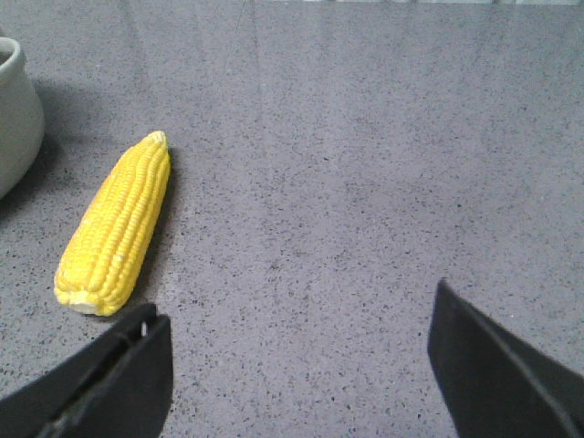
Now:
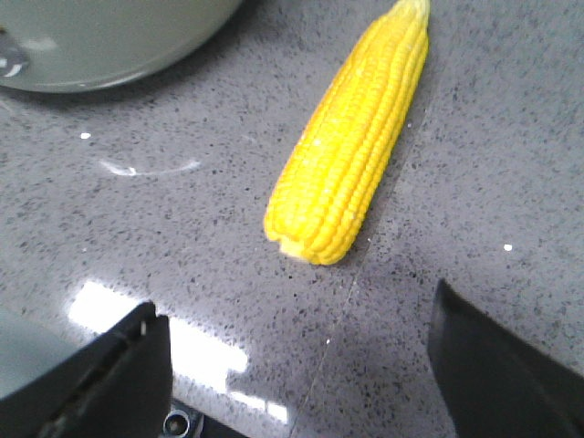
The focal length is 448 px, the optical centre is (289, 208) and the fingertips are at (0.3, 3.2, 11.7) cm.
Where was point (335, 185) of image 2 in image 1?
[101, 240]
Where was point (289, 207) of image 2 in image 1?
[68, 266]
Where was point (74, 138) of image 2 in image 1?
out of view
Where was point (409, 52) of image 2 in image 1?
[149, 159]
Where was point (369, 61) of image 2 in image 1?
[120, 168]
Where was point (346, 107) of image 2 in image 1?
[105, 195]
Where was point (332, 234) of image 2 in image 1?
[105, 272]
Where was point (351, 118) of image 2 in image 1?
[110, 200]
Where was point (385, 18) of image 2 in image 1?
[132, 147]
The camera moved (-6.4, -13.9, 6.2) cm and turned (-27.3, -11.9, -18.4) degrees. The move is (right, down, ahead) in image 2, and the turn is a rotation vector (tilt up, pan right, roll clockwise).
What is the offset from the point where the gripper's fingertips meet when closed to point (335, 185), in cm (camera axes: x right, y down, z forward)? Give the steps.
Match in image 1: (101, 240)
Lens distortion: small
Corrected for the turn = (101, 240) rotated by (27.3, 11.9, 18.4) degrees = (224, -28)
Shift in y = -28 − 185 = -213 px
Pixels from centre = -28 − 208 = -236 px
Depth = (focal length × move down − pixels from centre × move ahead) ÷ shift = (448 × (-13.9) − (-236) × 6.2) ÷ (-213) = (-6227.2 − (-1463.2)) ÷ (-213) = -4764 ÷ (-213) = 22.4 cm
Right of the camera = (x − centre x) × depth ÷ focal length = (335 − 289) × 22.4 ÷ 448 = 2.3 cm
Down from the camera = (y − centre y) × depth ÷ focal length = (185 − 208) × 22.4 ÷ 448 = -1.1 cm
Offset = (right, down, depth) − fingertips = (2.3, -1.1, 22.4) − (0.3, 3.2, 11.7) = (2.0, -4.3, 10.7) cm
If I closed now, would that point be between the fingertips? no
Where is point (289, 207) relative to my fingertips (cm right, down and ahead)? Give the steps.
Match in image 1: (68, 266)
Lens distortion: small
Corrected for the turn = (68, 266) rotated by (27.3, 11.9, 18.4) degrees = (189, -8)
Shift in y = -8 − 207 = -215 px
Pixels from centre = -8 − 208 = -216 px
Depth = (focal length × move down − pixels from centre × move ahead) ÷ shift = (448 × (-13.9) − (-216) × 6.2) ÷ (-215) = (-6227.2 − (-1339.2)) ÷ (-215) = -4888 ÷ (-215) = 22.7 cm
Right of the camera = (x − centre x) × depth ÷ focal length = (289 − 289) × 22.7 ÷ 448 = 0.0 cm
Down from the camera = (y − centre y) × depth ÷ focal length = (207 − 208) × 22.7 ÷ 448 = -0.1 cm
Offset = (right, down, depth) − fingertips = (0.0, -0.1, 22.7) − (0.3, 3.2, 11.7) = (-0.3, -3.3, 11.0) cm
If I closed now, would that point be between the fingertips? no
